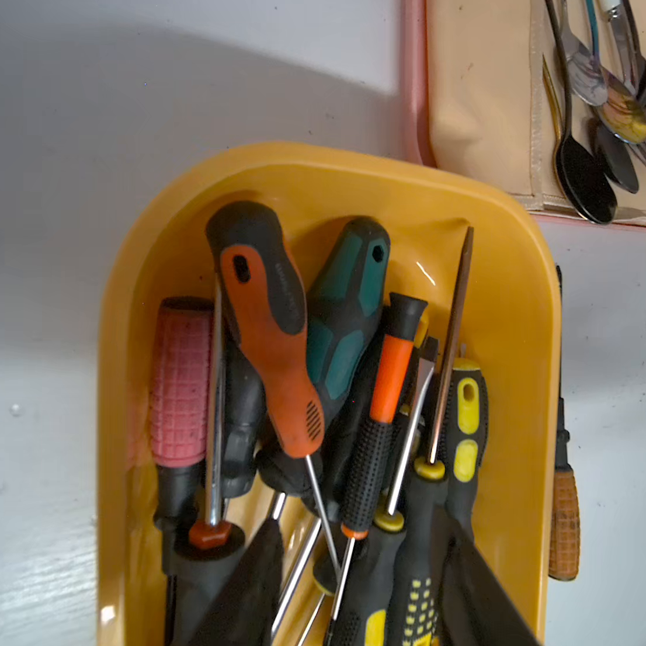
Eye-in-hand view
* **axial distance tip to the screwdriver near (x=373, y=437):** 2.2in
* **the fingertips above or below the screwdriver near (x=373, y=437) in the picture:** below
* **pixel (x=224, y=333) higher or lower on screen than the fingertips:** higher
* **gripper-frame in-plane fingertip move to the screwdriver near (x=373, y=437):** 0.3in to the right and 1.0in down
